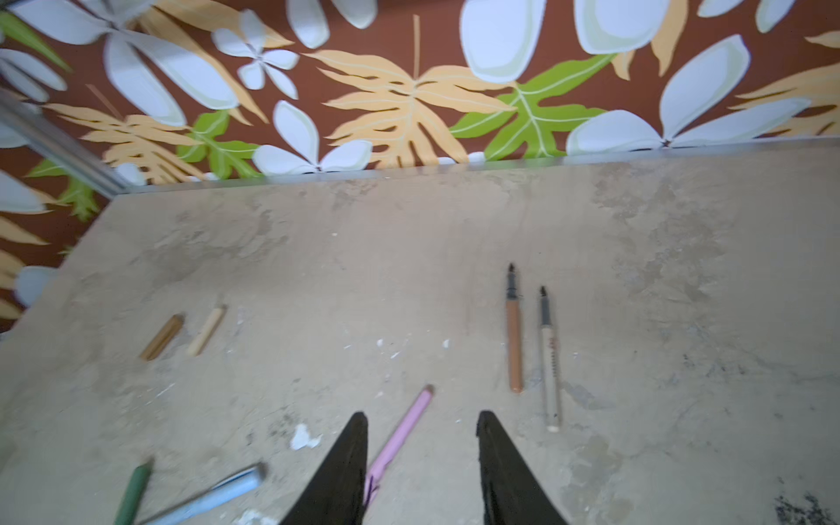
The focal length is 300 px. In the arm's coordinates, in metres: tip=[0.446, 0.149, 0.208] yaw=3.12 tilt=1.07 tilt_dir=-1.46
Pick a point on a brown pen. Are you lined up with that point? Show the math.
Brown pen: at (514, 334)
Where the gripper would land if lowered straight down: (469, 453)
Gap right in the image ≈ 0.053 m
Gap up in the image ≈ 0.090 m
Image right, in the arm's axes = (cos(yaw), sin(yaw)) = (cos(3.12), sin(3.12)) = (-1.000, 0.022)
Image up, in the arm's axes = (-sin(yaw), cos(yaw)) = (-0.022, -1.000)
Move = gap right × image right + gap up × image up = 0.053 × (-1.000, 0.022) + 0.090 × (-0.022, -1.000) = (-0.055, -0.089) m
Target = tip + move = (0.446, 0.149) + (-0.055, -0.089) = (0.391, 0.060) m
Distance to move = √((-0.055)² + (-0.089)²) = 0.105 m
Lined up (within 0.02 m)? 0.105 ≥ 0.02, so no
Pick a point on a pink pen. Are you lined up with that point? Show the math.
Pink pen: at (386, 456)
Where the gripper would land if lowered straight down: (469, 453)
Gap right in the image ≈ -0.070 m
Gap up in the image ≈ -0.001 m
Image right, in the arm's axes = (cos(yaw), sin(yaw)) = (cos(3.12), sin(3.12)) = (-1.000, 0.022)
Image up, in the arm's axes = (-sin(yaw), cos(yaw)) = (-0.022, -1.000)
Move = gap right × image right + gap up × image up = -0.070 × (-1.000, 0.022) + (-0.001) × (-0.022, -1.000) = (0.070, -0.001) m
Target = tip + move = (0.446, 0.149) + (0.070, -0.001) = (0.516, 0.148) m
Distance to move = √(0.070² + (-0.001)²) = 0.070 m
Lined up (within 0.02 m)? 0.070 ≥ 0.02, so no
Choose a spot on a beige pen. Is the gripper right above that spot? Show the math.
Beige pen: at (547, 330)
Where the gripper would land if lowered straight down: (469, 453)
Gap right in the image ≈ 0.083 m
Gap up in the image ≈ 0.091 m
Image right, in the arm's axes = (cos(yaw), sin(yaw)) = (cos(3.12), sin(3.12)) = (-1.000, 0.022)
Image up, in the arm's axes = (-sin(yaw), cos(yaw)) = (-0.022, -1.000)
Move = gap right × image right + gap up × image up = 0.083 × (-1.000, 0.022) + 0.091 × (-0.022, -1.000) = (-0.085, -0.089) m
Target = tip + move = (0.446, 0.149) + (-0.085, -0.089) = (0.361, 0.060) m
Distance to move = √((-0.085)² + (-0.089)²) = 0.123 m
Lined up (within 0.02 m)? 0.123 ≥ 0.02, so no
